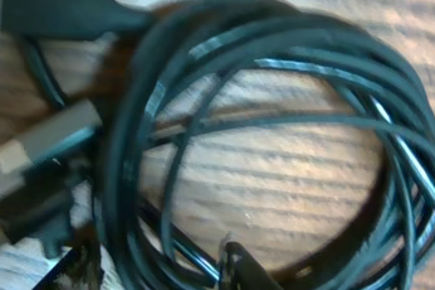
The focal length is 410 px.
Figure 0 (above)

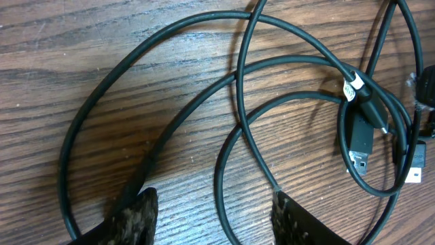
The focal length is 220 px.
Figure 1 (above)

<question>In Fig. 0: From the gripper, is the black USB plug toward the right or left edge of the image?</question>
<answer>left</answer>
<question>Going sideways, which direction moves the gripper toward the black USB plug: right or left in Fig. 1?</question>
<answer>right</answer>
